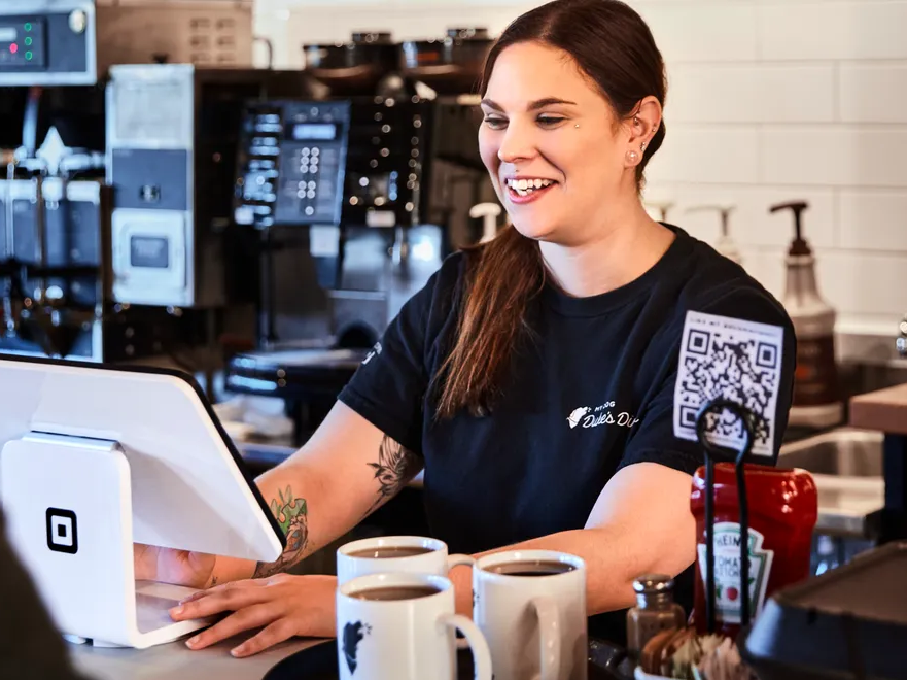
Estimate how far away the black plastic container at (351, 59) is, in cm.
327.5
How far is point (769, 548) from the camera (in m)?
1.17
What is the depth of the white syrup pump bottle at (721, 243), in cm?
305.5
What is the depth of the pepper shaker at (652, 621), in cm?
114.8
